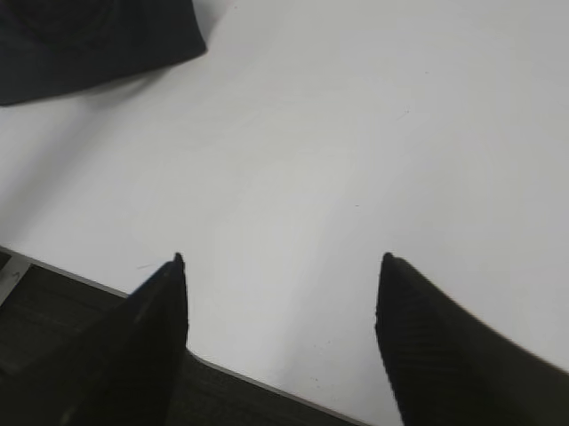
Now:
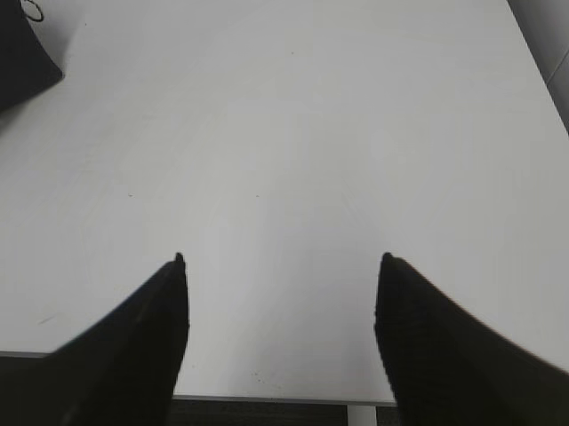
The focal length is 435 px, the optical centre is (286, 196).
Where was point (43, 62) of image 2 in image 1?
[192, 35]
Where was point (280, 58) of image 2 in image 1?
[412, 74]
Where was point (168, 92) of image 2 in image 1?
[295, 86]
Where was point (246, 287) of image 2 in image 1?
[325, 291]
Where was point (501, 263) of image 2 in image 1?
out of view
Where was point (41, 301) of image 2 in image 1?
[140, 247]
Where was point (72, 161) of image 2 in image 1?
[195, 130]
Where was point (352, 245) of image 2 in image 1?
[443, 281]
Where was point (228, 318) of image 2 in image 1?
[301, 315]
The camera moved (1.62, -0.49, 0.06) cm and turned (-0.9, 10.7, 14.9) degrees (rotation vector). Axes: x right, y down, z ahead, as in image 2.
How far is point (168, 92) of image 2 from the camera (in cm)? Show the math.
In image 1: (295, 86)
Lens distortion: small
With the camera's turn undone = (295, 86) rotated by (0.9, -10.7, -14.9) degrees = (183, 89)
Shift in x = 183 - 168 = 15 px
Pixels from centre = 183 - 286 = -103 px
Depth = (focal length · move right - pixels from centre · move ahead) / shift = (435 · 1.62 - (-103) · 0.06) / 15 = (704.7 - (-6.18)) / 15 = 710.88 / 15 = 47.4 cm
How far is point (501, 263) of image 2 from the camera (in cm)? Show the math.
In image 1: out of view, so can't triangulate
Estimated depth ≈ 36.7 cm
